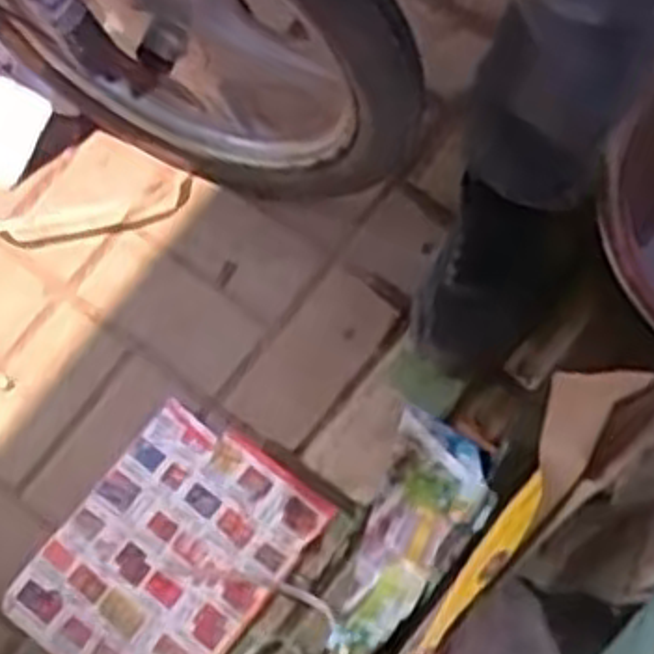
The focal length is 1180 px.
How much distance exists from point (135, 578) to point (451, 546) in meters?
0.307

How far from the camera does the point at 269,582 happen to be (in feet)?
3.641

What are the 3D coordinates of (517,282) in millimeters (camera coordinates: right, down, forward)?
(188, -42, 1184)

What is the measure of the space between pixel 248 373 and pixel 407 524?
22.1 cm

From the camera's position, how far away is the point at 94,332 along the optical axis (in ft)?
3.925

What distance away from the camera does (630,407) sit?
0.941m

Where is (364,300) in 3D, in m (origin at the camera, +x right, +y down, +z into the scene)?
(0.037, -0.024, 1.190)

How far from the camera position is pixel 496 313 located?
1.179 metres

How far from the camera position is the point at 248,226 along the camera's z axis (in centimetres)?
122.7

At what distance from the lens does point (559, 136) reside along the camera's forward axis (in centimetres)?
95.7

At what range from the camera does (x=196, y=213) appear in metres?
1.229

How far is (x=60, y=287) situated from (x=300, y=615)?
415 millimetres

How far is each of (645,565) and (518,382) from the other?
31.9 cm

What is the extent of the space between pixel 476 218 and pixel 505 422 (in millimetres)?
196

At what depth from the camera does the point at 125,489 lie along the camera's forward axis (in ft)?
3.749

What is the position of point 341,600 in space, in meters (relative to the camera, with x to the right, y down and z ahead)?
(0.014, 0.262, 1.103)

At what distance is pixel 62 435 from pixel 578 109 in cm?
58.6

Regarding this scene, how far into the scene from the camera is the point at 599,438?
3.014 feet

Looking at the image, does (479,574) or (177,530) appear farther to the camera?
(177,530)
